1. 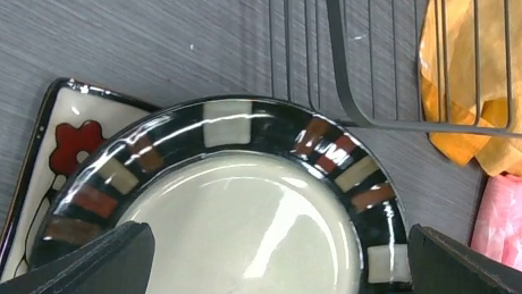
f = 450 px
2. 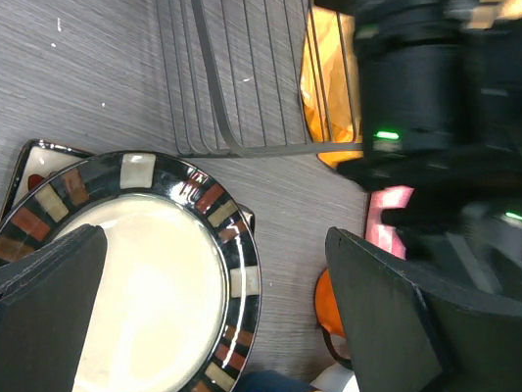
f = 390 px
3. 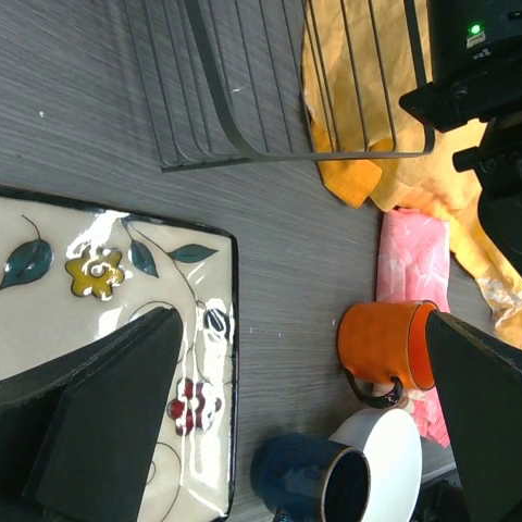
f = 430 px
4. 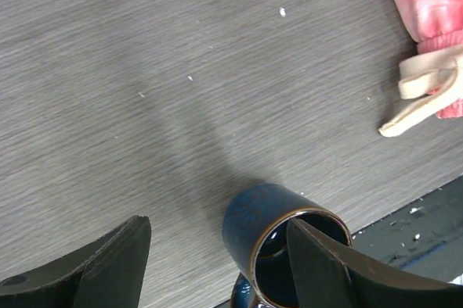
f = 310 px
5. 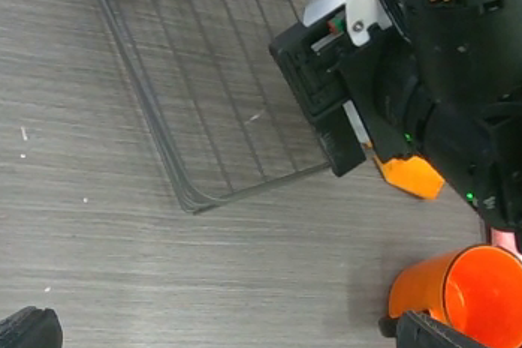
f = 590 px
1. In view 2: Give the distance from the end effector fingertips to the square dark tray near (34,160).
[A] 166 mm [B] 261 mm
A
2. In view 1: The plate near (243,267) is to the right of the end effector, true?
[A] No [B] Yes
A
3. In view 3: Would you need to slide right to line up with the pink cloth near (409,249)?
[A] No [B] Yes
B
